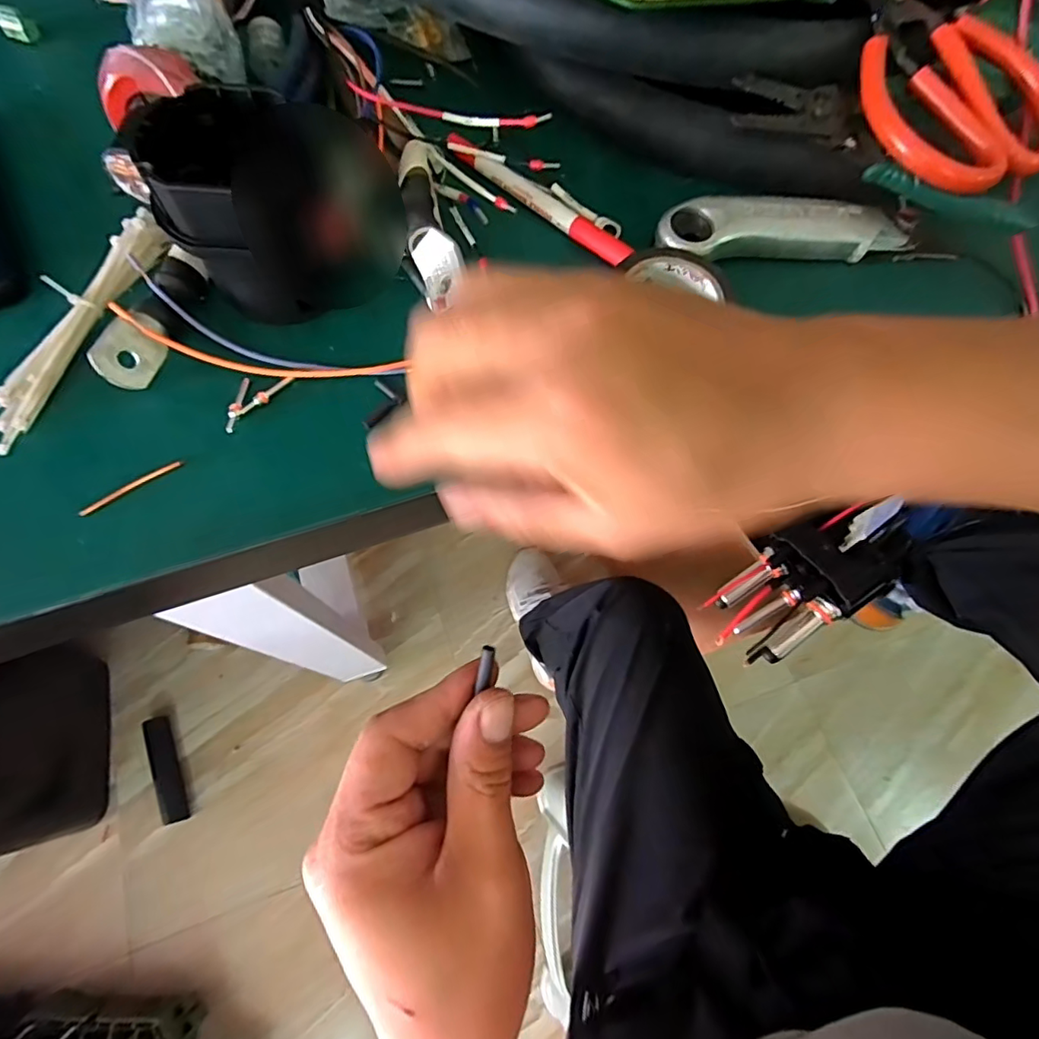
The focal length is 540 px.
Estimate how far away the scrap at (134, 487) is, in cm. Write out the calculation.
Edge pixels: (78, 515), (181, 461)
True span parallel to the image plane ~ 5.1 cm
Span in the image = sqrt((181 - 78)**2 + (515 - 461)**2) = 116 px
Depth = focal length * true span / span in the image = 540 * 5.1 / 116 = 23.7 cm
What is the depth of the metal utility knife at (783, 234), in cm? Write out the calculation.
Edge pixels: (656, 230), (909, 234)
True span parallel to the image plane ~ 13.9 cm
Span in the image = sqrt((909 - 656)**2 + (234 - 230)**2) = 253 px
Depth = focal length * true span / span in the image = 540 * 13.9 / 253 = 29.7 cm
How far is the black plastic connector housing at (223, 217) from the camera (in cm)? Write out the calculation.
Edge pixels: (185, 91), (297, 323)
True span parallel to the image plane ~ 11.8 cm
Span in the image = sqrt((297 - 185)**2 + (323 - 91)**2) = 258 px
Depth = focal length * true span / span in the image = 540 * 11.8 / 258 = 24.7 cm
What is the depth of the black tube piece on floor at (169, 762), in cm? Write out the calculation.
Edge pixels: (154, 715), (179, 822)
True span parallel to the image plane ~ 18.7 cm
Span in the image = sqrt((179 - 154)**2 + (822 - 715)**2) = 110 px
Depth = focal length * true span / span in the image = 540 * 18.7 / 110 = 91.8 cm
